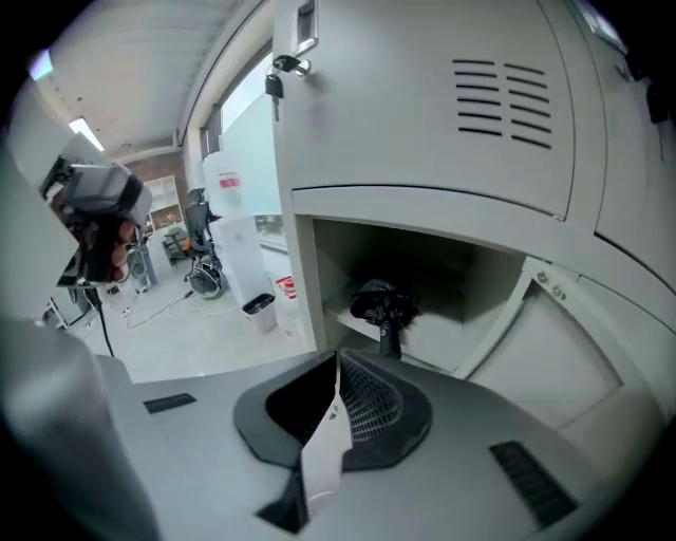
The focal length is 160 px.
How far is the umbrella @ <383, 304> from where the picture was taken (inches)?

10.3 inches

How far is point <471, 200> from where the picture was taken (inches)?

3.2 inches

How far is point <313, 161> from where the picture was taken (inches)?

5.6 inches

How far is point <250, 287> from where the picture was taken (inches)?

44.9 inches

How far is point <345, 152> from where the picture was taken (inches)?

4.7 inches

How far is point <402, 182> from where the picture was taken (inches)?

4.1 inches

